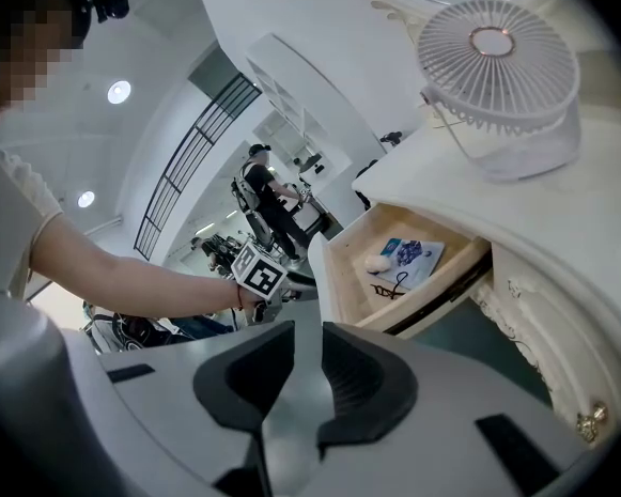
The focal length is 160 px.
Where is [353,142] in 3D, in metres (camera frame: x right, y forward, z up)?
(0.291, 0.969, 0.724)

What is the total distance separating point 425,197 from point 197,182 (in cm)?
452.6

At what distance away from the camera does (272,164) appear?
3190mm

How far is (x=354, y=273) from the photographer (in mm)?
416

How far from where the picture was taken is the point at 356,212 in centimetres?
118.3

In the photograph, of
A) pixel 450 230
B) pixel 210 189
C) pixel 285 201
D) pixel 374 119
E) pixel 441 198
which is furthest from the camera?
pixel 210 189

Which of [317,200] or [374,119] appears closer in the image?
[374,119]

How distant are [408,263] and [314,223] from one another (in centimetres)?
259.3

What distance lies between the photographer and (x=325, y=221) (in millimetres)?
2845

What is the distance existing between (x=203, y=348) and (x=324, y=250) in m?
0.370

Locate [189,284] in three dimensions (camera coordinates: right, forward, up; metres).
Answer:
(-0.219, 0.251, -0.066)

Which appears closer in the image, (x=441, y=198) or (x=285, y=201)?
(x=441, y=198)

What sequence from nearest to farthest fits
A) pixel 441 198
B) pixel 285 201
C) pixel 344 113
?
1. pixel 441 198
2. pixel 344 113
3. pixel 285 201

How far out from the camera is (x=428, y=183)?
0.703ft

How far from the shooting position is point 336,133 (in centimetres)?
94.5

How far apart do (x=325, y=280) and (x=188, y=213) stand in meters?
4.719

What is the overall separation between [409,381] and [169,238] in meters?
5.736

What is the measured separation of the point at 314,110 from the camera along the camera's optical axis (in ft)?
2.898

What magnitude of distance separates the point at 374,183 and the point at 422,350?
1.376 ft

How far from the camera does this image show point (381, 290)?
1.007 feet

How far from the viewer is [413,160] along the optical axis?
313 millimetres

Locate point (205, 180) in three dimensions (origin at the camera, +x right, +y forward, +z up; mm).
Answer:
(-2490, 3290, 1622)

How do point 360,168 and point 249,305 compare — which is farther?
point 360,168
